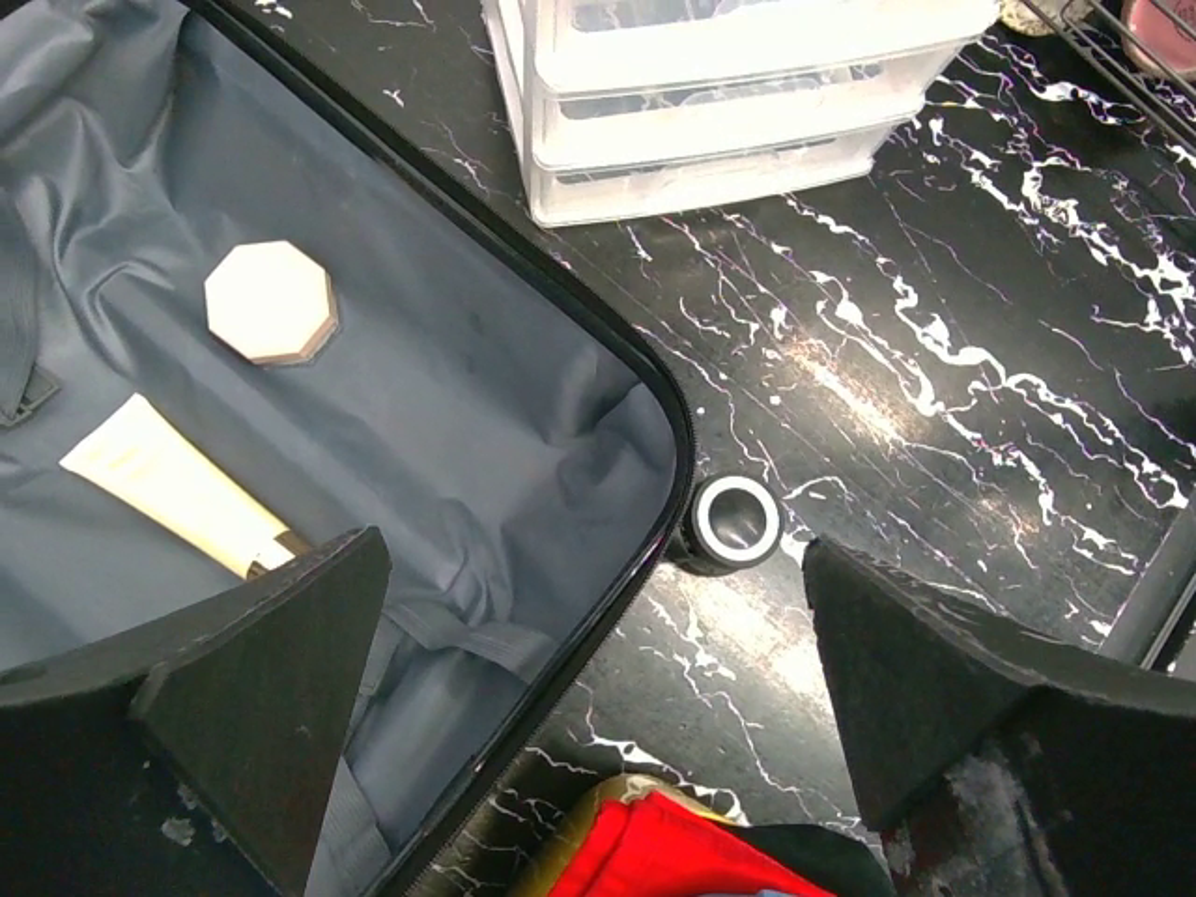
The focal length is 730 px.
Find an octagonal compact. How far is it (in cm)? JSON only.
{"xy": [271, 303], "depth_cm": 39.1}
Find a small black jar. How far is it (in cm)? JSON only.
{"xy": [733, 524], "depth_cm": 39.5}
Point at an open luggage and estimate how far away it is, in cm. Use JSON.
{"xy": [449, 449], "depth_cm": 42.2}
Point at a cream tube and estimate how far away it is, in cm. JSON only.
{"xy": [169, 486], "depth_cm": 38.9}
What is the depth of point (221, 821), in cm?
8.7
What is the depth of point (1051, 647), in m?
0.088
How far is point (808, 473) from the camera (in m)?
0.454
